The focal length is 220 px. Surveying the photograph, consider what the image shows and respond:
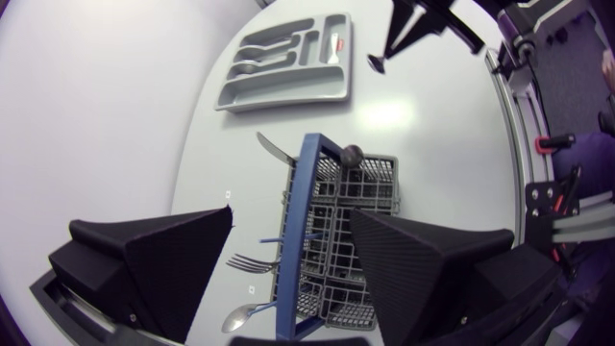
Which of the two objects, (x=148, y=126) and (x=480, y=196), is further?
(x=148, y=126)

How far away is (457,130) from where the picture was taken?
1.028 feet

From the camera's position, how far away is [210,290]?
44.9 cm

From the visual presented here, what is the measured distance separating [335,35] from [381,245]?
56.4 centimetres

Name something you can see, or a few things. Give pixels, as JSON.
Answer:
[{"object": "knife", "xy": [274, 147]}, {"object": "fork", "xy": [248, 259]}]

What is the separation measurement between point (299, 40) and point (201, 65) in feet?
1.48

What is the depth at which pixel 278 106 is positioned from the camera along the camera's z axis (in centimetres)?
52.0

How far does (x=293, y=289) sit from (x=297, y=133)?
35.5 centimetres

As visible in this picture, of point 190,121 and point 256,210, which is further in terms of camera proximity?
point 190,121

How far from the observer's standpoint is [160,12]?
0.55 meters

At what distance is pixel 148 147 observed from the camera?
1.864ft

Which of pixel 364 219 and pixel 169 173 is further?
pixel 169 173

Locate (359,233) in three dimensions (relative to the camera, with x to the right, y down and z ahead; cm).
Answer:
(2.8, 3.5, 9.3)

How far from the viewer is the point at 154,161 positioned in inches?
23.01

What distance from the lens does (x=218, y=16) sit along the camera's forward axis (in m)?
0.81

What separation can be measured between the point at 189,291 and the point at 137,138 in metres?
0.66

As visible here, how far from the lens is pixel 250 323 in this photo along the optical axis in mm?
375

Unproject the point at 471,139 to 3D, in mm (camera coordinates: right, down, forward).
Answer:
(306, -30, 296)
